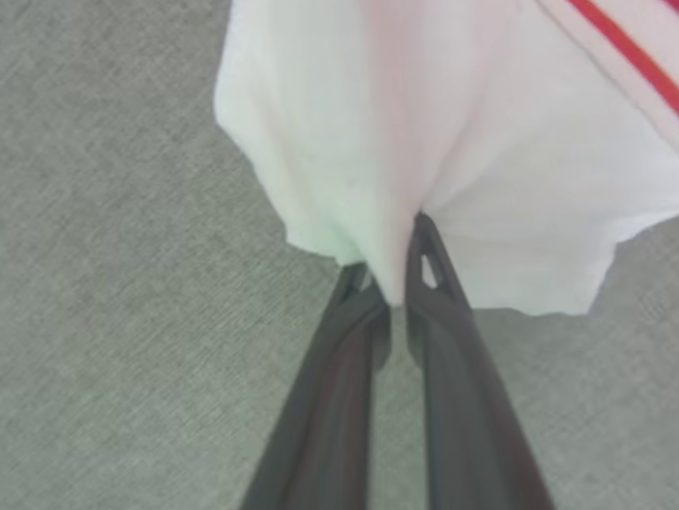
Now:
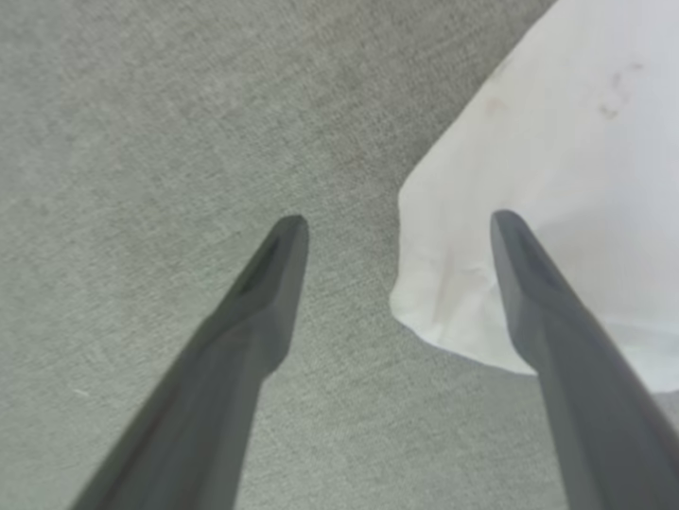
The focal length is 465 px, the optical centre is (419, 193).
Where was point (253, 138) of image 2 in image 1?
[35, 435]
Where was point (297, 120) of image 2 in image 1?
[61, 417]
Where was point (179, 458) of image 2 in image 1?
on the gripper
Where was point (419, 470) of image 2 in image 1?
out of view
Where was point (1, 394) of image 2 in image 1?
out of view
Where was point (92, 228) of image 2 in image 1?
out of view
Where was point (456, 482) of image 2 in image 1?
out of view
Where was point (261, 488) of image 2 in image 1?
out of view
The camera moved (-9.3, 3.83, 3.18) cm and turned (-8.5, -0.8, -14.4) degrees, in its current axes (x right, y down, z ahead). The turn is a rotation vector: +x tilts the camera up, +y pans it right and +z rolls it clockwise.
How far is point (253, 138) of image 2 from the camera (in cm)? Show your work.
In image 1: (35, 435)
Lens distortion: too large to triangulate
Estimated depth ≈ 12.4 cm
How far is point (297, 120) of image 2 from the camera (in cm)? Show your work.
In image 1: (61, 417)
Lens distortion: too large to triangulate
Estimated depth ≈ 12.1 cm
